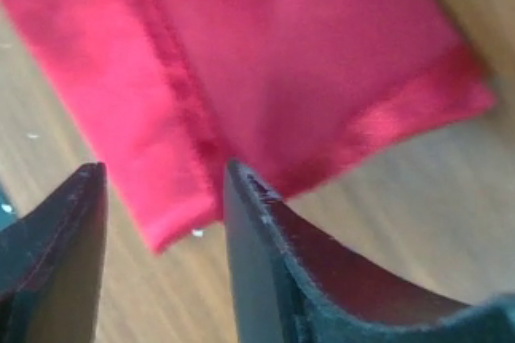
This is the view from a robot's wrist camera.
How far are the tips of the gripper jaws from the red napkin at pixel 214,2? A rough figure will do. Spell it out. seven centimetres
